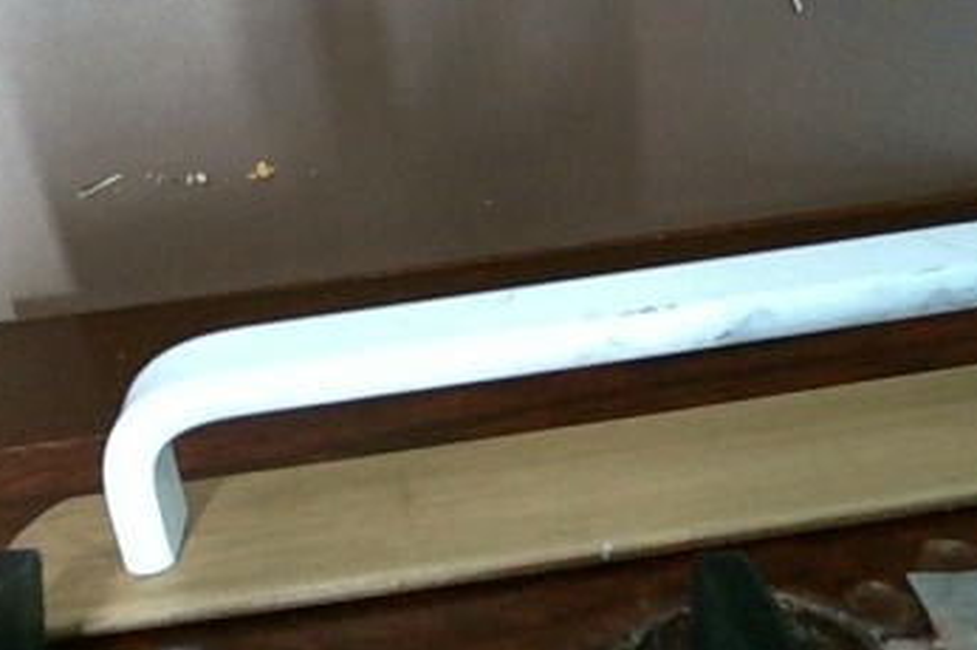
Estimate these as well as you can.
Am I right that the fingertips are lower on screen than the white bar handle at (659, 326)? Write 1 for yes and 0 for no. 1
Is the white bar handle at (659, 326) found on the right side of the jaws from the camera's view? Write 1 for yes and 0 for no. 1
